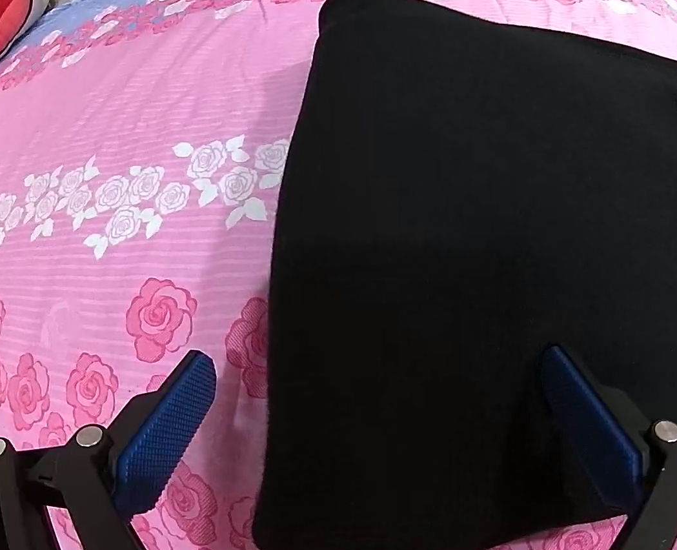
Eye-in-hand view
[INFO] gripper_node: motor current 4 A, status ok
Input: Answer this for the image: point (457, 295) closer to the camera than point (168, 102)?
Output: Yes
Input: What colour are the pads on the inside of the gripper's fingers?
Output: Blue
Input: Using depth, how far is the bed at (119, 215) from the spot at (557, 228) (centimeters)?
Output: 20.9 cm
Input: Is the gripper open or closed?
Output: Open
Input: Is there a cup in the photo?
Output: No, there is no cup in view.
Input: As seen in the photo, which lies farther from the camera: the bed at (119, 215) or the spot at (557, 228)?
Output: The bed
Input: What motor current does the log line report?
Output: 4 A
